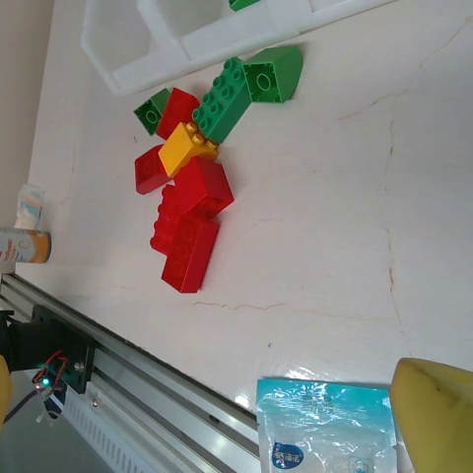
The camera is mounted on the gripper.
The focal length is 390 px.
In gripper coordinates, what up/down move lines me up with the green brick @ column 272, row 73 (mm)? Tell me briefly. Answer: The gripper should go 52 mm up.
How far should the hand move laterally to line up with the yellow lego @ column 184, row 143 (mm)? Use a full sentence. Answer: The lateral move that lines the hand up with the yellow lego @ column 184, row 143 is 13 mm to the left.
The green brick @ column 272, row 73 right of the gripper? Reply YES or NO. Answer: YES.
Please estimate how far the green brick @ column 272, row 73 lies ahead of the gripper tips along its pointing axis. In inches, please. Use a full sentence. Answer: In the gripper's forward direction, the gap from the tips to the green brick @ column 272, row 73 measures 9.2 in.
